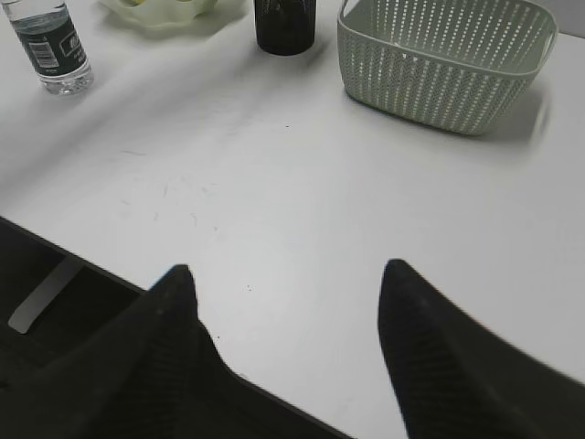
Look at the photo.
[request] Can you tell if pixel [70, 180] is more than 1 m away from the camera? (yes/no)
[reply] No
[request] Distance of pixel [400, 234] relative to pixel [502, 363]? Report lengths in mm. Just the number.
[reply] 333
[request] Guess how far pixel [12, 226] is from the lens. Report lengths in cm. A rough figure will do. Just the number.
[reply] 41
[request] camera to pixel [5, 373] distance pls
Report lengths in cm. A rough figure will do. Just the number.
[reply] 100
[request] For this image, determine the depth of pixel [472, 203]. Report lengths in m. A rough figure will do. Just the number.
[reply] 0.42
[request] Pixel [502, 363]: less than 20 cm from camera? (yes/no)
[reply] Yes
